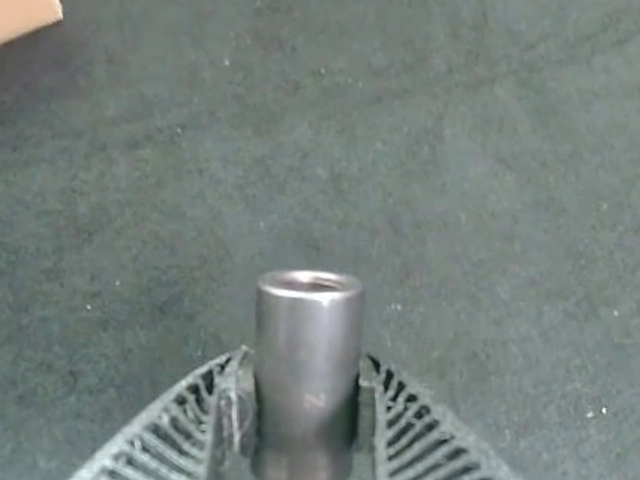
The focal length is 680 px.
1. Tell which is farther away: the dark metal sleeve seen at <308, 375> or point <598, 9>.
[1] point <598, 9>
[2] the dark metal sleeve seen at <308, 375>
[1]
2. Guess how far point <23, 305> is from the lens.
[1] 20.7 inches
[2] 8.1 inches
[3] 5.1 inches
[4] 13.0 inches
[2]
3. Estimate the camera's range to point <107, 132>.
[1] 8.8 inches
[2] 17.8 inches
[1]
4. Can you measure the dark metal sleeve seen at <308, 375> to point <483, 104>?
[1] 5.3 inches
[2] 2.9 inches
[1]
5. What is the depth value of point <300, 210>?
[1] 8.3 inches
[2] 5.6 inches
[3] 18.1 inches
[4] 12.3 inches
[1]
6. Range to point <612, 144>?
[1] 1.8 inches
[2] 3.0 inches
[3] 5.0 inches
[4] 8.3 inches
[4]
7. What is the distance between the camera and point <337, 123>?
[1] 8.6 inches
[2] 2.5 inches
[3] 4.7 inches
[1]
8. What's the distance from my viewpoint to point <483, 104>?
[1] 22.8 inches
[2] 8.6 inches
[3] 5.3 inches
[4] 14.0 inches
[2]
